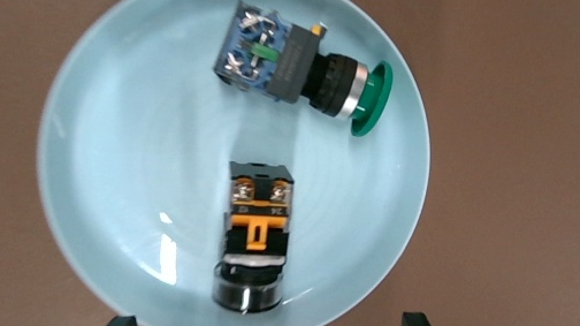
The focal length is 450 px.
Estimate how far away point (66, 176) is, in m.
0.208
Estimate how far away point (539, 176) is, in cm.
26.3
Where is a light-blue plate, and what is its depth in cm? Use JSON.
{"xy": [142, 133], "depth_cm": 21.8}
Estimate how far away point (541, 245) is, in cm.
27.1
